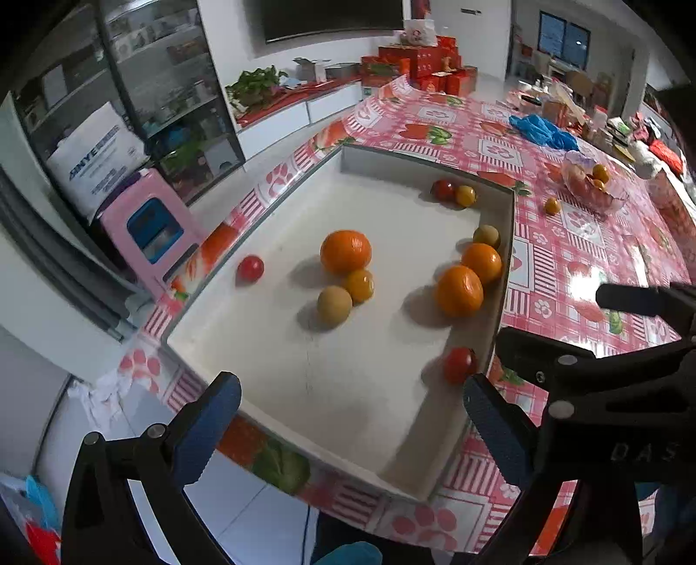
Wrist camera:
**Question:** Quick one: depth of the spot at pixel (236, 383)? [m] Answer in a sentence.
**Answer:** The camera is separated from the spot at pixel (236, 383) by 0.101 metres.

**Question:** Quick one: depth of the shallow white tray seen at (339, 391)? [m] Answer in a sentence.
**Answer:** The camera is separated from the shallow white tray seen at (339, 391) by 0.174 metres.

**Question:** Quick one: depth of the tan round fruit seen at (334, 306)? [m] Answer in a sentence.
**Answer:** The camera is separated from the tan round fruit seen at (334, 306) by 0.185 metres.

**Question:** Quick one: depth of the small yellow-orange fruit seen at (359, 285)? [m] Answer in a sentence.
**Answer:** The camera is separated from the small yellow-orange fruit seen at (359, 285) by 0.196 metres.

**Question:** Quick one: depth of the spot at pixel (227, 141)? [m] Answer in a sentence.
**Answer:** The camera is separated from the spot at pixel (227, 141) by 1.191 metres.

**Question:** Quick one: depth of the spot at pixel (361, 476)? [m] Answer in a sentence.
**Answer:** The camera is separated from the spot at pixel (361, 476) by 0.121 metres.

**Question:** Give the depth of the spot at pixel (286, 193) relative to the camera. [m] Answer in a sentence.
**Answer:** Relative to the camera, the spot at pixel (286, 193) sits at a depth of 0.245 metres.

